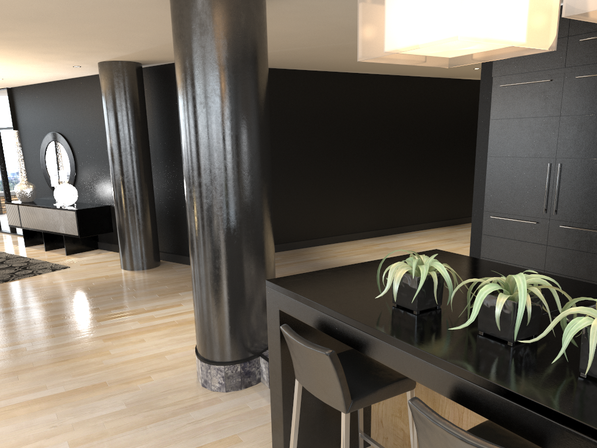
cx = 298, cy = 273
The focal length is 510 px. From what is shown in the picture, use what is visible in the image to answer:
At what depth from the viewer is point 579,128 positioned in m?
4.19

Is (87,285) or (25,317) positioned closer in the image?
(25,317)

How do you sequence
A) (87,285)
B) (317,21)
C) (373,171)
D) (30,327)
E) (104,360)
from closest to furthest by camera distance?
(104,360), (317,21), (30,327), (87,285), (373,171)

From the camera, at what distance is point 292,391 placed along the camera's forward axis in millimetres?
2602

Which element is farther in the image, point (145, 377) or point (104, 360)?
point (104, 360)

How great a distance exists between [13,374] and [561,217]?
4694 mm

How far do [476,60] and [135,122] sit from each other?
544 centimetres

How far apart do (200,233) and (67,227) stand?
5.50m

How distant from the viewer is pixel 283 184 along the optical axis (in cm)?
797

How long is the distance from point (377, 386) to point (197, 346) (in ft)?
6.47

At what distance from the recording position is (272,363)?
260cm

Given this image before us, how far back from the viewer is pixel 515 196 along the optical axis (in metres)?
4.79

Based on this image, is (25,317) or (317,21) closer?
(317,21)

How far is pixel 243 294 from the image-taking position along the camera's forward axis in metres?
3.55

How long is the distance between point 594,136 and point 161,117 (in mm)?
5324

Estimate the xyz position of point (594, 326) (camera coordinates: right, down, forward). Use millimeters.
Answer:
(785, 140, 1363)

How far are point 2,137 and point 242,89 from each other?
28.0ft

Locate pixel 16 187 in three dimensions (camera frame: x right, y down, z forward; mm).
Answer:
(-4850, -1475, 8855)

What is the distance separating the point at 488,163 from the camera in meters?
4.97

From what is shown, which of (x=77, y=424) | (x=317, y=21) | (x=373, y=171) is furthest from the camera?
(x=373, y=171)

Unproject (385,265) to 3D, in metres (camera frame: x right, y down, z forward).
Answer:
(0.47, -0.04, 2.76)

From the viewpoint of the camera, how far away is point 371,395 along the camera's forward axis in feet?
6.84

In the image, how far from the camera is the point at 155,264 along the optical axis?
7323 millimetres
